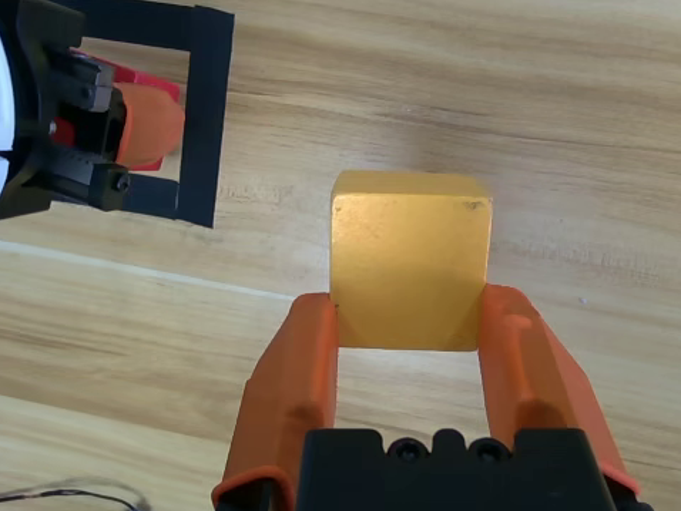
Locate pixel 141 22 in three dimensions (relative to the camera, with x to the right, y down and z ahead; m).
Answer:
(-0.094, -0.111, 0.276)

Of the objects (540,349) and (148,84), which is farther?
(148,84)

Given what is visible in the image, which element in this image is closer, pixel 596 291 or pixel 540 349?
pixel 540 349

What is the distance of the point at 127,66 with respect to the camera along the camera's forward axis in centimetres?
28.1

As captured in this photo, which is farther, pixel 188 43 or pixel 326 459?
pixel 188 43

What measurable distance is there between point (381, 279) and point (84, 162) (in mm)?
100

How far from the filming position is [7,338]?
0.324 metres

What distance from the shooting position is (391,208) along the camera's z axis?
0.139 m

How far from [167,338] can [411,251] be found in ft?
0.666

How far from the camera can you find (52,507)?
34.1cm

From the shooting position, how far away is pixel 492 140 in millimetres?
255

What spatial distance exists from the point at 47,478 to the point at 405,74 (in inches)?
12.09

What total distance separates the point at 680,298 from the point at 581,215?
0.205 feet

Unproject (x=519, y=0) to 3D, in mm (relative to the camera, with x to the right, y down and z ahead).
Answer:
(79, -112, 242)

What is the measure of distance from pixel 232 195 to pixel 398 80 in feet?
0.321

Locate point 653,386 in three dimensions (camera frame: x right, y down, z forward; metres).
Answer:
(0.155, 0.065, 0.262)

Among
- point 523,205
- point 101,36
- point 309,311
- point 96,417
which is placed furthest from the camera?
point 96,417

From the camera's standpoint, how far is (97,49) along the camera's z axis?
0.282 metres

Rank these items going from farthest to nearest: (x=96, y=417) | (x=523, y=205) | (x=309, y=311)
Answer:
1. (x=96, y=417)
2. (x=523, y=205)
3. (x=309, y=311)

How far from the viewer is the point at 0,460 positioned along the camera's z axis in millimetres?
341

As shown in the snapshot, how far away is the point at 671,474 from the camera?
0.881 feet

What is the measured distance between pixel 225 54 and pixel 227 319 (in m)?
0.131

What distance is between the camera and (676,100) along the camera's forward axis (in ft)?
0.778
